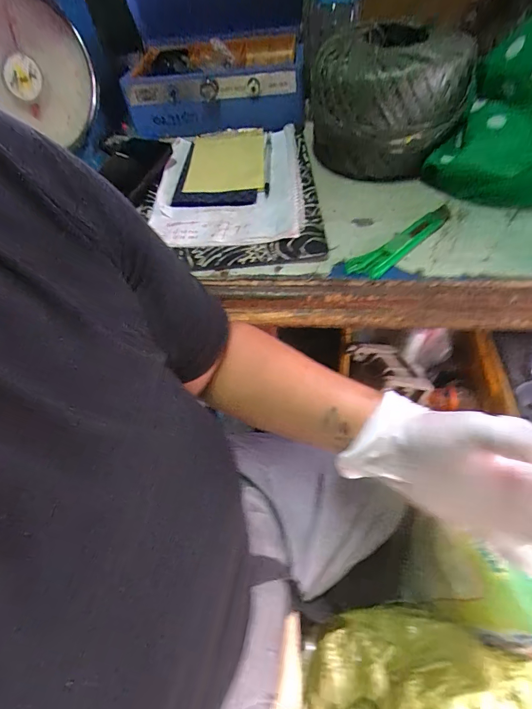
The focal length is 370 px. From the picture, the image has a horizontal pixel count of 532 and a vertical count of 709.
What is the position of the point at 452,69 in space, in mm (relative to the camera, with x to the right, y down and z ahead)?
(193, -296, 389)

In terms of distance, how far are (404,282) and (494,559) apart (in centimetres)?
41.1

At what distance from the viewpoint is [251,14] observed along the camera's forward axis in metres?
0.62

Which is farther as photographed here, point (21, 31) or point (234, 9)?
point (234, 9)

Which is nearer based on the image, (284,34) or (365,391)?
(365,391)

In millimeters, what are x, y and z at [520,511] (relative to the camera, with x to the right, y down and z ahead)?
(155, 95, 228)

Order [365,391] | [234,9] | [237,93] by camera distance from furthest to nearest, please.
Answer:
[234,9], [237,93], [365,391]

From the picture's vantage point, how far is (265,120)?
1.814ft

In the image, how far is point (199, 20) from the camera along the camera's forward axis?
22.86 inches

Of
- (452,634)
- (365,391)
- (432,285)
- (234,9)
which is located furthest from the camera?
(234,9)

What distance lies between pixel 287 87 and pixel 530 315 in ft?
1.41

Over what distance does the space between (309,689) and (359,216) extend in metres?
0.65

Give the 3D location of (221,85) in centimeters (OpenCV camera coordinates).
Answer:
(-6.4, -38.9, 54.1)

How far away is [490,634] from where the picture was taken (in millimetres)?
568

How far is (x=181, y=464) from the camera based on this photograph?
0.721ft

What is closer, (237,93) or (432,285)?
(432,285)

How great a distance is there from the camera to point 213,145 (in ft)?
1.75

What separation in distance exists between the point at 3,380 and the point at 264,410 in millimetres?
208

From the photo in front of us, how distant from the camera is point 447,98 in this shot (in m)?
0.40

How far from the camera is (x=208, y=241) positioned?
422 mm

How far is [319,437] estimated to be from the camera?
301 mm

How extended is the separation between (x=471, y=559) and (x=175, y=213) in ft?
2.09

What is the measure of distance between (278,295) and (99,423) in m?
0.26
